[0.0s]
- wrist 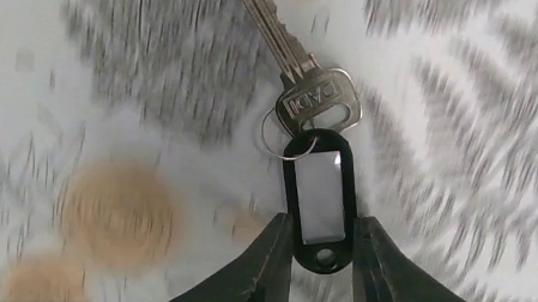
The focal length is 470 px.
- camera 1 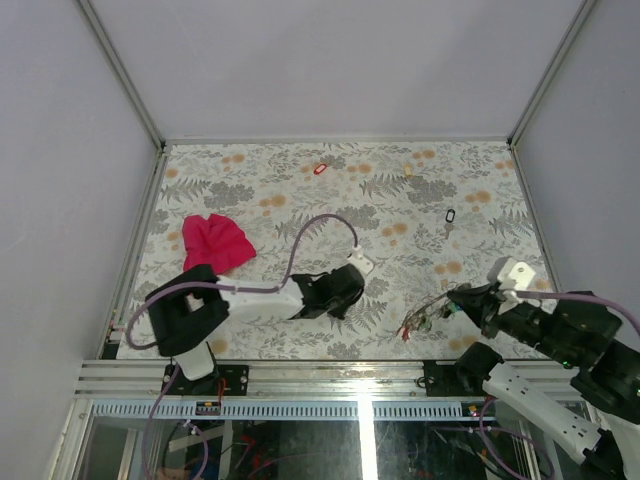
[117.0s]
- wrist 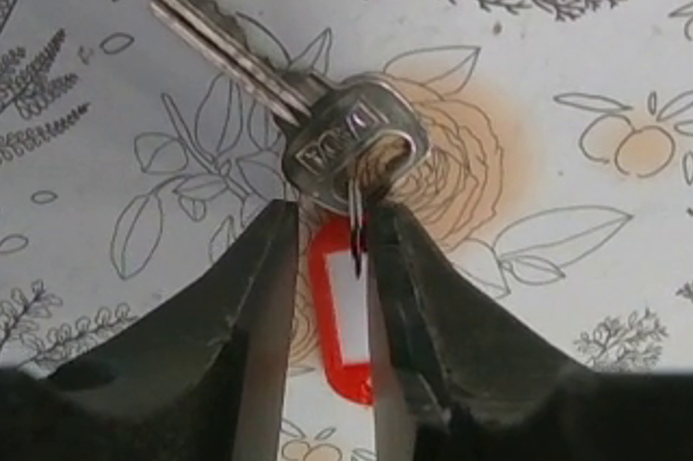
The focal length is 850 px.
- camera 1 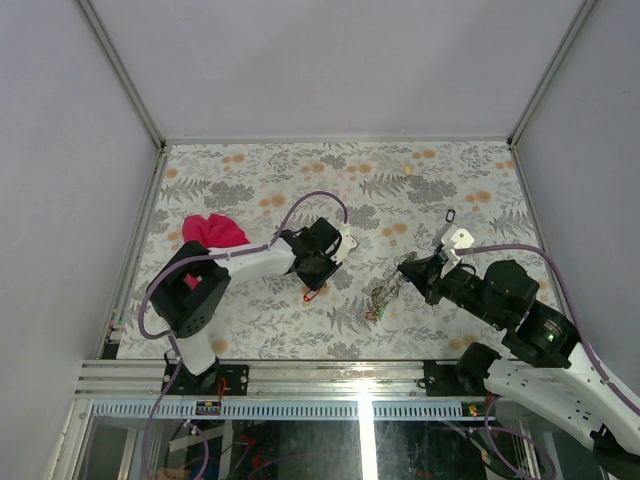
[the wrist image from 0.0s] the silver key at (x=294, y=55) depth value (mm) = 140
